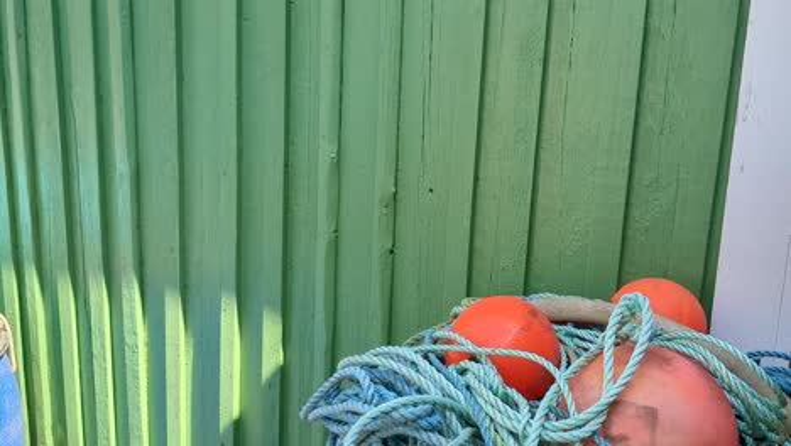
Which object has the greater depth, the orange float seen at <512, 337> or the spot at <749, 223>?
The spot at <749, 223>.

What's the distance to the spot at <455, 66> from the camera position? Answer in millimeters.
2365 mm.

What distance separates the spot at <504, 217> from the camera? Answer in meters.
2.384 m.

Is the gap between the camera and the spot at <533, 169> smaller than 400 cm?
Yes.

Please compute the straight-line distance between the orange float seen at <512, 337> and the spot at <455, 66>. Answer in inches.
30.4 in.

